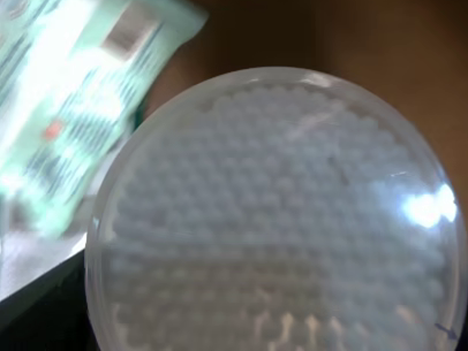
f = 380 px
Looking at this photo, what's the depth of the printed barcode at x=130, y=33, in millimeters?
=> 174mm
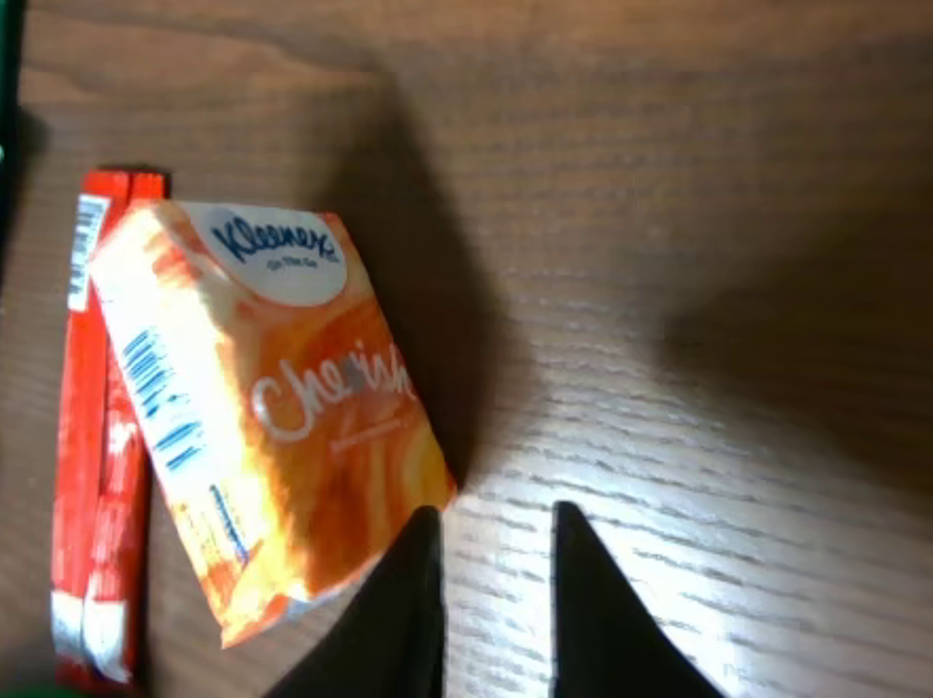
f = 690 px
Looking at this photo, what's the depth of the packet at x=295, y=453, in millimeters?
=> 114mm
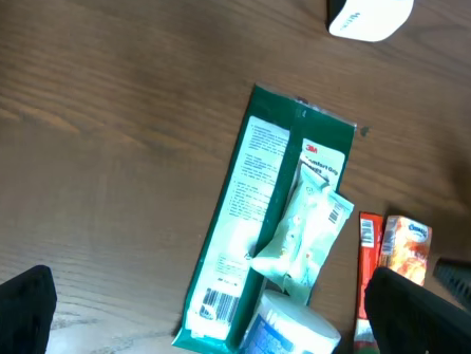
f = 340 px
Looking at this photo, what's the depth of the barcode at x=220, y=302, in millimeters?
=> 360mm
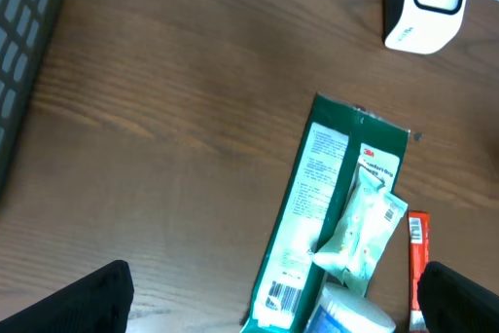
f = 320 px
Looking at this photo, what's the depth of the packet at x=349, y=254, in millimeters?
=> 352mm
